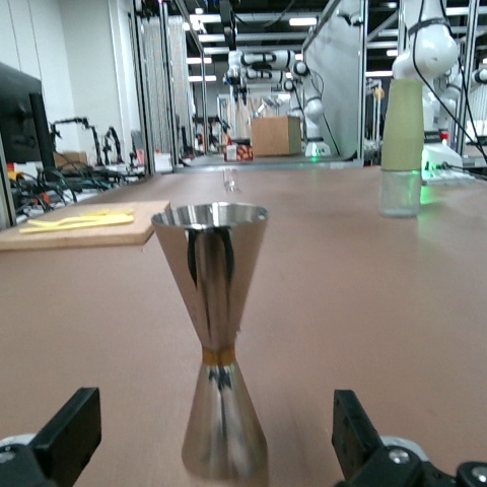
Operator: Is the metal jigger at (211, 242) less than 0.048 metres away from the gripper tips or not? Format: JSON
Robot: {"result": false}
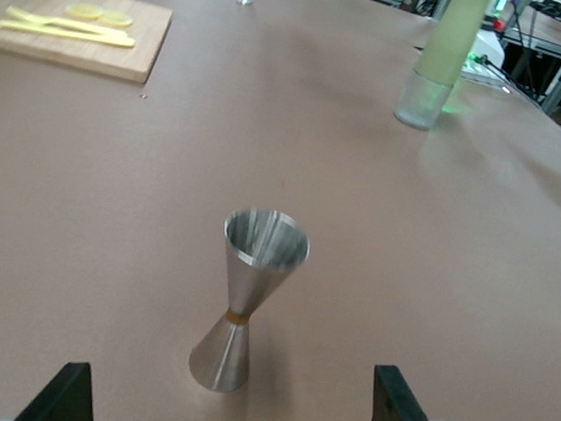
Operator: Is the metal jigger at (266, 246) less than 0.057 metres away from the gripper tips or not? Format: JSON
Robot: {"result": false}
